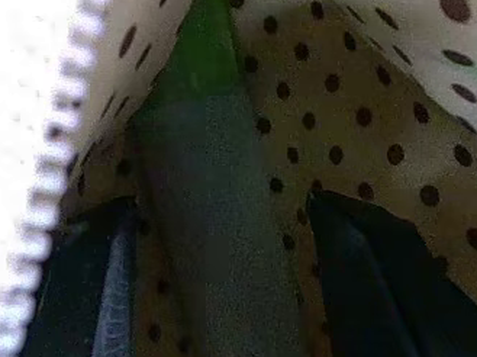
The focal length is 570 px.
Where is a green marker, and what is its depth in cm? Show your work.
Pixel: (215, 240)
Edges: (155, 222), (268, 197)
Apparent size = √((268 − 155)² + (222 − 197)²) = 116 px
True size ≈ 2.2 cm
Distance = focal length × true size / apparent size = 570 × 2.2 / 116 = 10.8 cm
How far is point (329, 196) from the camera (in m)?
0.10
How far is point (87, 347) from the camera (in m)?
0.06
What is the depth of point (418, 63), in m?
0.08
